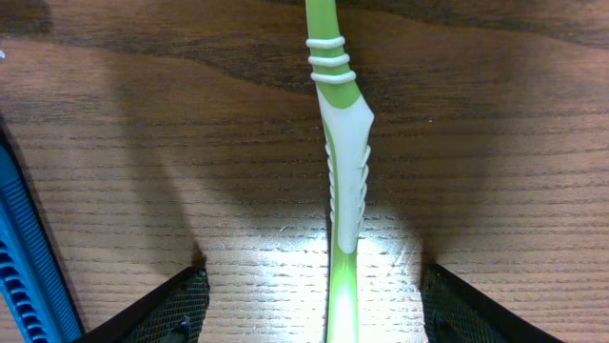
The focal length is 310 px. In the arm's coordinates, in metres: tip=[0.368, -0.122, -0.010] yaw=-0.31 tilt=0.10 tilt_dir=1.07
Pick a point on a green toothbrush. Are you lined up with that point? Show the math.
Green toothbrush: at (347, 115)
Spot straight below the gripper: (304, 279)
Offset right in the picture ≈ 0.009 m
Offset up in the picture ≈ 0.053 m
Picture right, in the arm's axes = (cos(yaw), sin(yaw)) = (cos(-0.31), sin(-0.31)) = (0.952, -0.305)
Picture up, in the arm's axes = (-sin(yaw), cos(yaw)) = (0.305, 0.952)
Move = offset right × picture right + offset up × picture up = 0.009 × (0.952, -0.305) + 0.053 × (0.305, 0.952) = (0.025, 0.048) m
Target = tip + move = (0.368, -0.122) + (0.025, 0.048) = (0.393, -0.074) m
Length of the move = √(0.025² + 0.048²) = 0.054 m
Lined up (within 0.02 m)? 0.054 ≥ 0.02, so no
